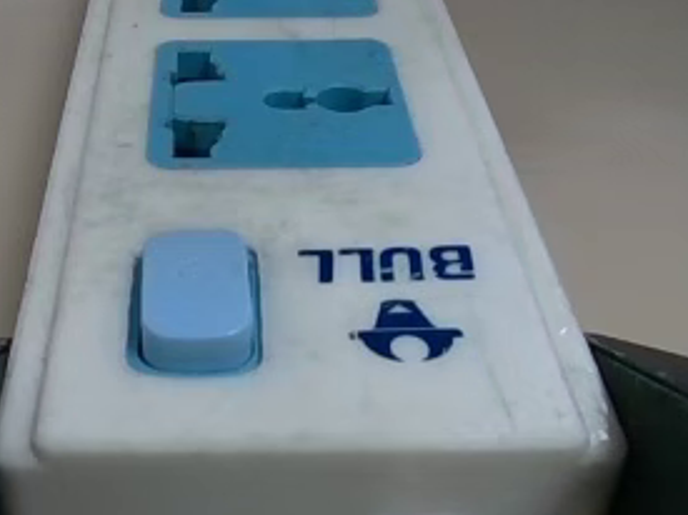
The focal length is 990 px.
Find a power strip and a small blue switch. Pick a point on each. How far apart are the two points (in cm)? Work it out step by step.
Power strip: pixel (306, 383), depth: about 8.8 cm
Small blue switch: pixel (193, 316), depth: about 8.9 cm
Gap in the image plane: about 1.2 cm
Depth gap = 8.9 - 8.8 = 0.1 cm
Total distance = sqrt(gap in the image plane^2 + depth gap^2) = sqrt(1.2^2 + 0.1^2) = 1.2 cm
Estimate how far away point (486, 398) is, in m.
0.086
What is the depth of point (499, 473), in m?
0.084
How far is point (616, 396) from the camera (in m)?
0.088
